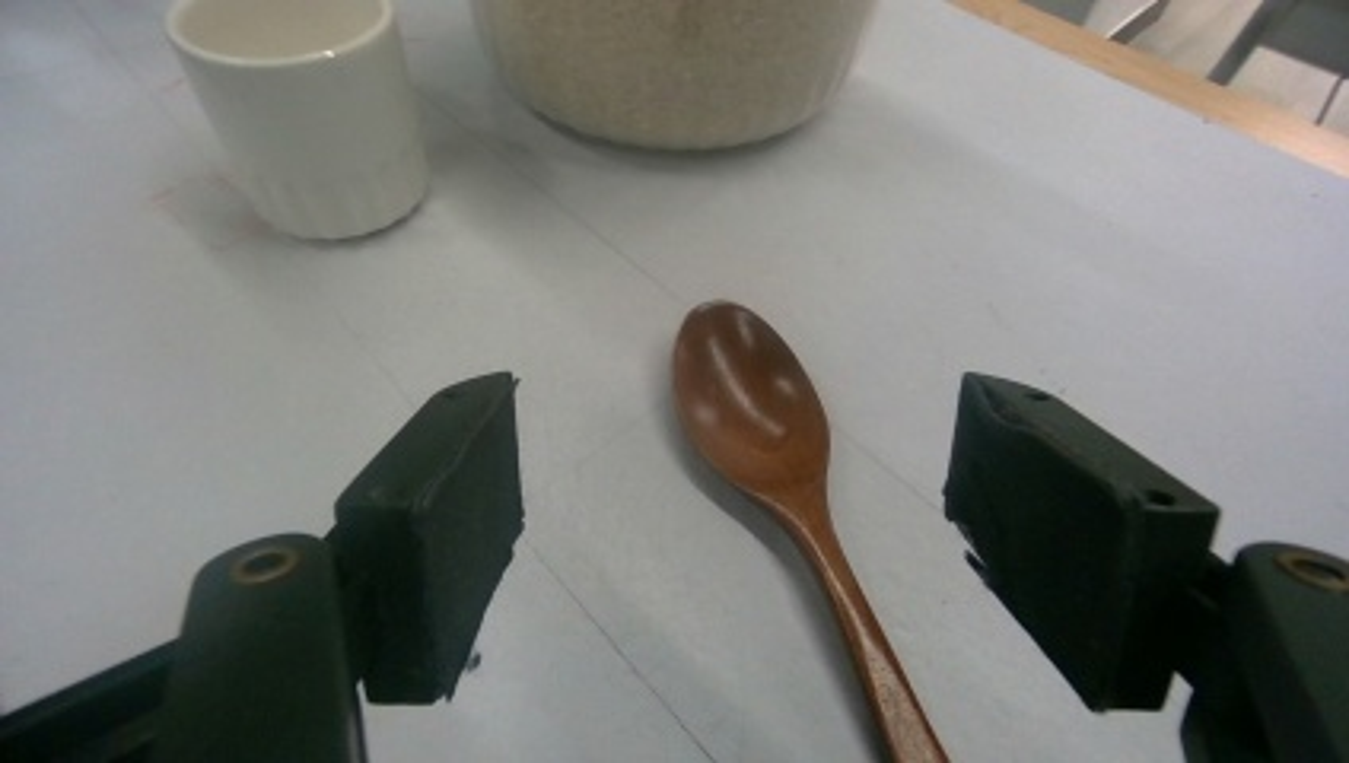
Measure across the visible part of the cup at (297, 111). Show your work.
True span ≈ 6.1 cm
Endpoints: (213, 133), (407, 83)
Apparent span = sqrt((407 - 213)^2 + (133 - 83)^2) = 200 px
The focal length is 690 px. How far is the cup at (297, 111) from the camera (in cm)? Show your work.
Depth = focal length * true span / apparent span = 690 * 6.1 / 200 = 21.0 cm
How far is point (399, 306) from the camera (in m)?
0.230
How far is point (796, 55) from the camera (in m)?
0.252
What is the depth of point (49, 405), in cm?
19.7
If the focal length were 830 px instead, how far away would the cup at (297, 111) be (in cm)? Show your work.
Depth = focal length * true span / apparent span = 830 * 6.1 / 200 = 25.3 cm
